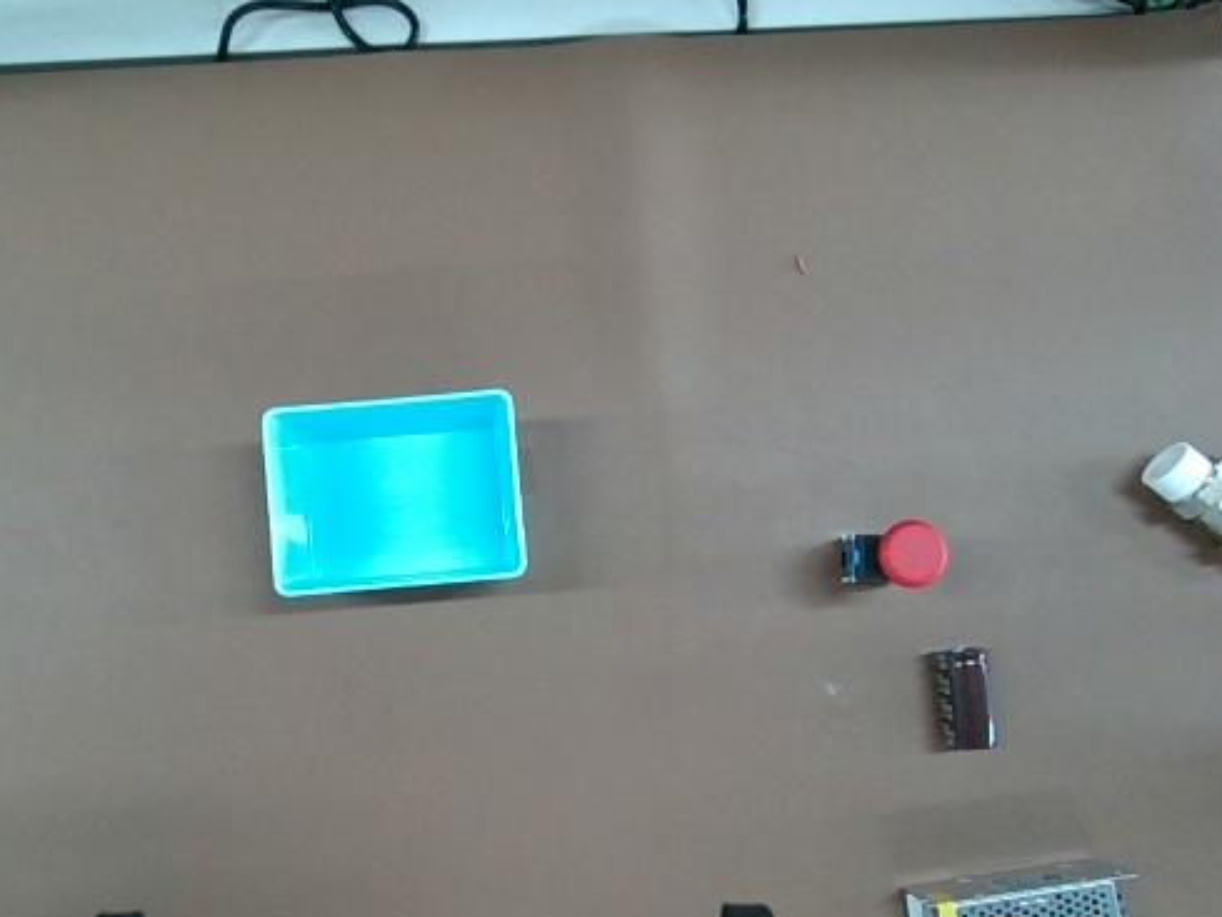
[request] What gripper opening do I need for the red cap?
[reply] 0.039 m
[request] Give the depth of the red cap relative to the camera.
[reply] 0.544 m
